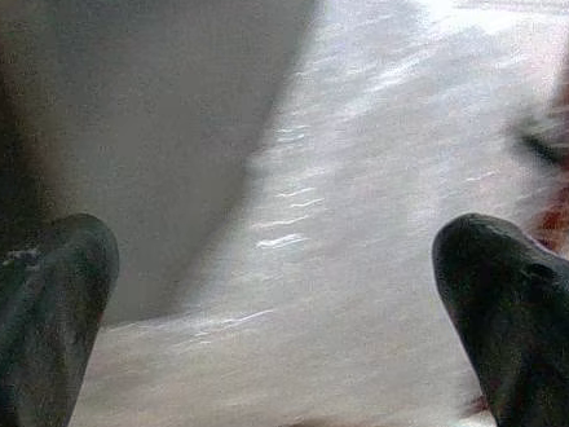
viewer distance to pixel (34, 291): 6.7 centimeters
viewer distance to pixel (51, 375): 6.8 centimeters
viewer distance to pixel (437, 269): 10.6 centimeters
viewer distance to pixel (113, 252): 9.8 centimeters
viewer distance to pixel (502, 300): 8.1 centimeters
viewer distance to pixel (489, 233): 9.3 centimeters
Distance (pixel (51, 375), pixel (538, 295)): 6.6 centimeters
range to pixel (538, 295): 7.3 centimeters
